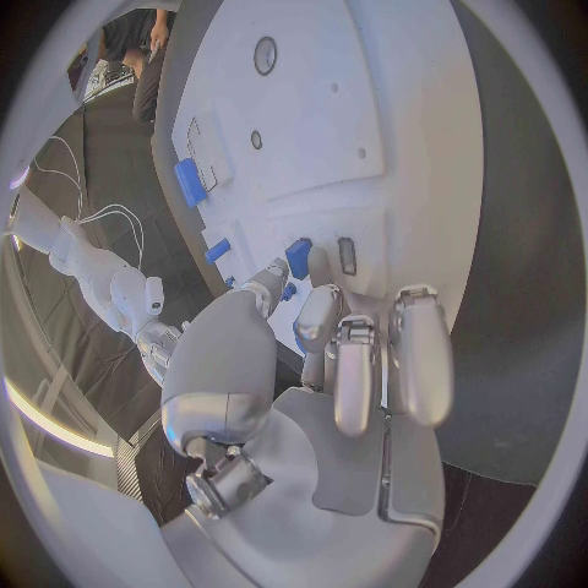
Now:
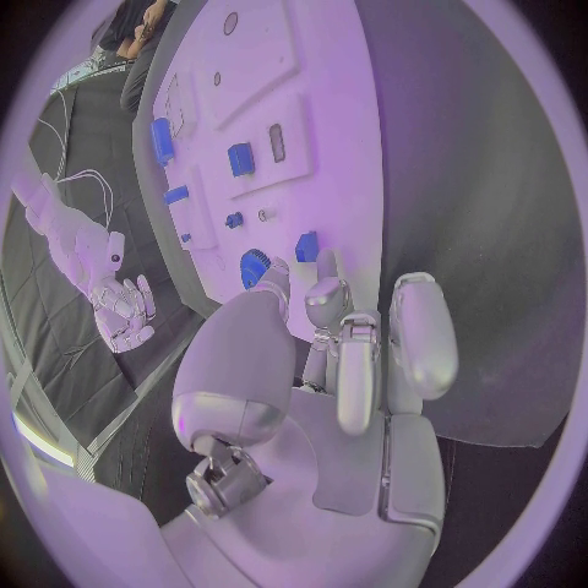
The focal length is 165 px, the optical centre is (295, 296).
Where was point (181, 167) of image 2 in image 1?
[217, 212]
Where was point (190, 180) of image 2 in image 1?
[231, 235]
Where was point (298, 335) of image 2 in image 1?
hidden
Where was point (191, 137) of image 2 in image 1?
[226, 189]
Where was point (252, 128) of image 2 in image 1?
[313, 221]
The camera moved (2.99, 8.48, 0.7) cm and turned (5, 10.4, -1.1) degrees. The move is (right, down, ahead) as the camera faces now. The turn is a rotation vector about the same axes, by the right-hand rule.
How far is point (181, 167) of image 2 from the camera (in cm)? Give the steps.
Same point in image 1: (217, 212)
Lens distortion: too large to triangulate
Estimated depth ≈ 20.5 cm
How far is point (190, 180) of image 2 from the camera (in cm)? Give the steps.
Same point in image 1: (231, 235)
Lens distortion: too large to triangulate
Estimated depth ≈ 19.0 cm
